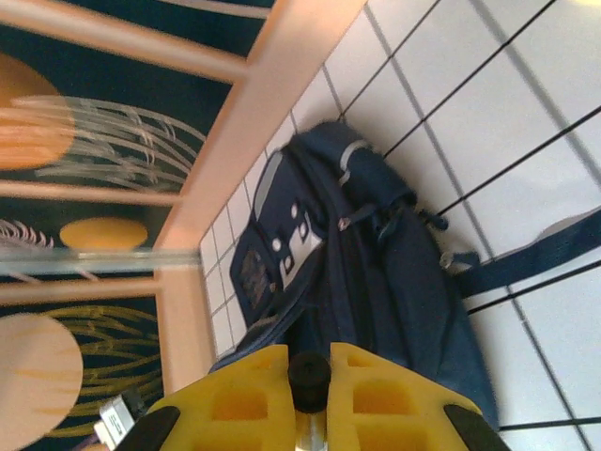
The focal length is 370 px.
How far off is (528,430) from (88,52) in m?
0.607

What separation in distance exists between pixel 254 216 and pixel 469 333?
351 millimetres

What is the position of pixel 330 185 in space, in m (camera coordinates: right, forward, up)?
(0.033, 0.415, 0.049)

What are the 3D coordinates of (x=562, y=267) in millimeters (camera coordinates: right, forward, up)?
(206, 288, -30)

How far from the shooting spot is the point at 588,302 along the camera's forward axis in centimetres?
27.4

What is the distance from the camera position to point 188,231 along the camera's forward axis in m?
0.915

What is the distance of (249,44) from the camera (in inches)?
19.40

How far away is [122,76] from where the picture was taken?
490 millimetres

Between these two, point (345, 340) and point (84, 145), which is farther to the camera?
point (84, 145)

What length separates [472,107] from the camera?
353 mm

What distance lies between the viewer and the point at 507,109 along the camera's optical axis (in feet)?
1.069

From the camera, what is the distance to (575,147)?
28.3 centimetres

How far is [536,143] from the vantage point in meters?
0.306

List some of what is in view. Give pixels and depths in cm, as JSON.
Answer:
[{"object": "student bag", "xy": [385, 282], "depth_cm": 35.0}]

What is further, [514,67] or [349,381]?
[514,67]

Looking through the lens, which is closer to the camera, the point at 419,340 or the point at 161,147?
the point at 419,340

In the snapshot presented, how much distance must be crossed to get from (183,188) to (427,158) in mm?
517

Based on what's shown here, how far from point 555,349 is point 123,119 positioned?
1.965 feet
